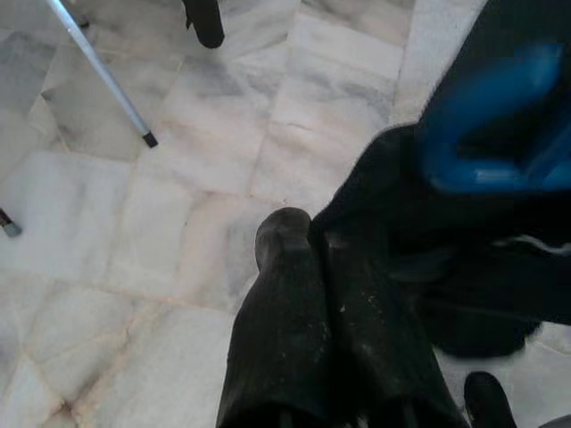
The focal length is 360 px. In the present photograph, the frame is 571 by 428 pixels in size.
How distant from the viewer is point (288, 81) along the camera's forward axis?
2.786ft

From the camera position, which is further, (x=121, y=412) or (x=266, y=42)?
(x=266, y=42)

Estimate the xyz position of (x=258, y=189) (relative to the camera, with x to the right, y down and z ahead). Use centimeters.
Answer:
(-5.4, -6.1, 76.5)

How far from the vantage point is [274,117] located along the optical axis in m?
0.82

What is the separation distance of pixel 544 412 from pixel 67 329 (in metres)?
0.88

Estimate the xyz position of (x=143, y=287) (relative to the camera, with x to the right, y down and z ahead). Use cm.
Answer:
(-27.4, 13.6, 69.7)

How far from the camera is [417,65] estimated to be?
0.85 meters

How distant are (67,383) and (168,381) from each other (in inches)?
7.47

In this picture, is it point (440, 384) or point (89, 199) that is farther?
point (89, 199)

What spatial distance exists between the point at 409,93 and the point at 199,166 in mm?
514

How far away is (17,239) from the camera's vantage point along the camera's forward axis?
2.433 ft

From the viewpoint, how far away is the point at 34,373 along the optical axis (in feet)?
2.17

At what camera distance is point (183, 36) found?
89.3 centimetres

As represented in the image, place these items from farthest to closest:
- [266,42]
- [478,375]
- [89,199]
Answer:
[266,42] > [89,199] > [478,375]

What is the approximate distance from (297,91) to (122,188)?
0.45 m

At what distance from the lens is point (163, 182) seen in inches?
30.36

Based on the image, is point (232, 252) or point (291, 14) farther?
point (291, 14)

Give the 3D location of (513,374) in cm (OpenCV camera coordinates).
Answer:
(41.7, 28.3, 64.3)

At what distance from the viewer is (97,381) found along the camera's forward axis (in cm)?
65.1

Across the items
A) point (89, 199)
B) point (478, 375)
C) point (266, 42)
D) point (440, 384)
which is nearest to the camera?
point (440, 384)

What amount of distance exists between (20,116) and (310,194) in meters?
0.70

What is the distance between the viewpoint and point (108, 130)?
0.81m

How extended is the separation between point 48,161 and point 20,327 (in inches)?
13.99
